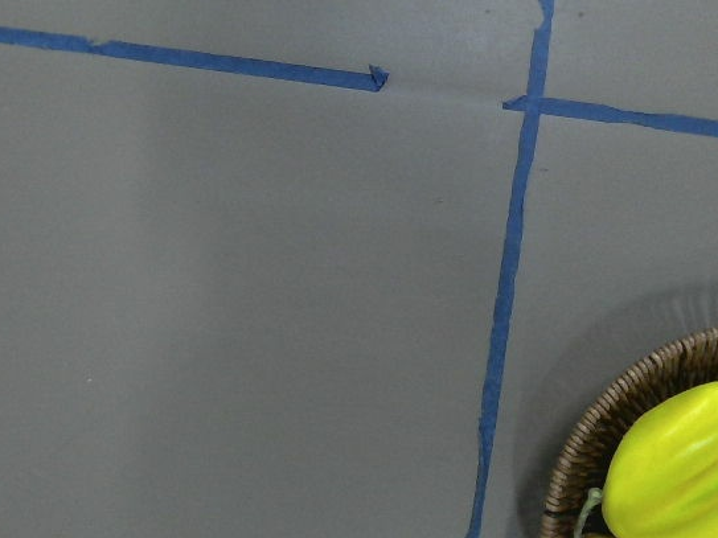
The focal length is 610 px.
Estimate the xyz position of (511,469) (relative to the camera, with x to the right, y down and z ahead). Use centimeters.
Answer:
(8.6, 11.4, 35.0)

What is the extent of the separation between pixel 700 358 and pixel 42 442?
0.37m

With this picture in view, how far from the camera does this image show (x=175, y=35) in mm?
364

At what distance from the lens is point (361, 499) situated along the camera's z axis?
351 millimetres

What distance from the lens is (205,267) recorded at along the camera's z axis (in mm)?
358

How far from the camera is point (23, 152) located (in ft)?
1.19

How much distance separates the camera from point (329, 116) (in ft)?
1.18

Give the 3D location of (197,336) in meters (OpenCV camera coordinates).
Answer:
(-0.094, 0.039, 0.357)

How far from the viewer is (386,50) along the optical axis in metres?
0.36

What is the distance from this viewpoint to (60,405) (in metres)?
0.36

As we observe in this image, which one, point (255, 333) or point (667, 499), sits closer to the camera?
point (667, 499)

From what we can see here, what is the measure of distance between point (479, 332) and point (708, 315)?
0.13m

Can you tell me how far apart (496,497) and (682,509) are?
0.10 meters

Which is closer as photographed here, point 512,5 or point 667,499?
point 667,499

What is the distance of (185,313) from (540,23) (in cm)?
27.0

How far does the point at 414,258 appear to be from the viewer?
14.03 inches

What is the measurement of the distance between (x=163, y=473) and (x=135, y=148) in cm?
19.2

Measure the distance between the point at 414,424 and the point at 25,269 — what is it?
24.7cm

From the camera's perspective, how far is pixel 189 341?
1.171ft

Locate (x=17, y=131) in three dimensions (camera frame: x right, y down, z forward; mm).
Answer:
(-205, -83, 363)
